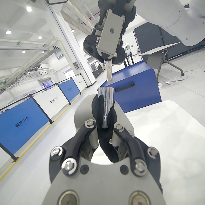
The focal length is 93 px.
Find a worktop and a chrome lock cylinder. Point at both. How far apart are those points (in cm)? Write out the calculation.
Worktop: pixel (171, 135), depth: about 35.9 cm
Chrome lock cylinder: pixel (105, 101), depth: about 11.7 cm
Offset in the image plane: about 29.1 cm
Depth offset = 35.9 - 11.7 = 24.2 cm
Straight-line distance = sqrt(offset in the image plane^2 + depth offset^2) = sqrt(29.1^2 + 24.2^2) = 37.8 cm
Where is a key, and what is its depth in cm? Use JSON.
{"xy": [108, 72], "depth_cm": 12.1}
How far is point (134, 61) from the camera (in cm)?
468.5
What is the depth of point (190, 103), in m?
1.277
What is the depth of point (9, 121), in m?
2.259
